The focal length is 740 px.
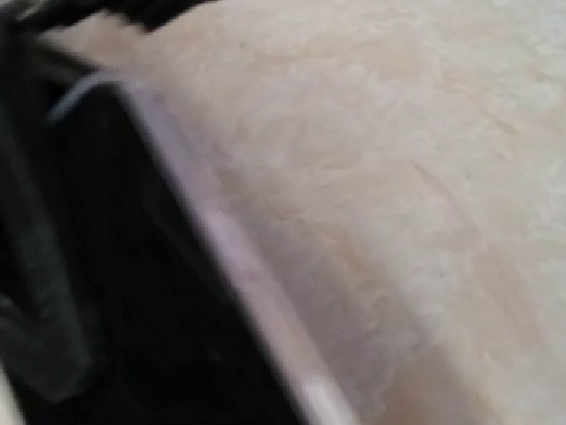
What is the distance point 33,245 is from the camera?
0.16 m

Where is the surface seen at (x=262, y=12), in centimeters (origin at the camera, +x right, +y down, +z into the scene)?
(-1.4, -14.3, 51.8)

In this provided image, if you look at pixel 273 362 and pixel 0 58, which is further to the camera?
pixel 0 58

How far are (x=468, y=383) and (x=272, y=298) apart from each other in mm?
196

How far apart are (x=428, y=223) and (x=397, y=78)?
0.395 feet

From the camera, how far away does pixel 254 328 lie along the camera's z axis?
134mm

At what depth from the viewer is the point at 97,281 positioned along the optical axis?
15.7 centimetres

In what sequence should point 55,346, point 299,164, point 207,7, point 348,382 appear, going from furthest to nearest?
point 207,7
point 299,164
point 348,382
point 55,346

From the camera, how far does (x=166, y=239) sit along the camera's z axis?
0.480 feet

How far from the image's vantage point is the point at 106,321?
0.15 m

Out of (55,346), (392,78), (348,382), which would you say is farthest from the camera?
(392,78)

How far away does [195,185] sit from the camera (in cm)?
14.8

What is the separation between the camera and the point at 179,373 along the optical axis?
0.14 m

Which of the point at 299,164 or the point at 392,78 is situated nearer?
the point at 299,164

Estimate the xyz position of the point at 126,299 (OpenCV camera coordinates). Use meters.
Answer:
(-0.033, 0.018, 0.151)

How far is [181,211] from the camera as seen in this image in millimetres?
145

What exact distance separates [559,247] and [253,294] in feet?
0.86

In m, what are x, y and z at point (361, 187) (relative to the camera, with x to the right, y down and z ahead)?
(0.042, -0.013, 0.391)

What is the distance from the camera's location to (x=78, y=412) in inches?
6.00

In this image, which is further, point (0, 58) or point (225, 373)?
point (0, 58)

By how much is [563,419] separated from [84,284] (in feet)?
0.73

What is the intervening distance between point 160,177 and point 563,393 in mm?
226

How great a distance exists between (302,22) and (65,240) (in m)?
0.38
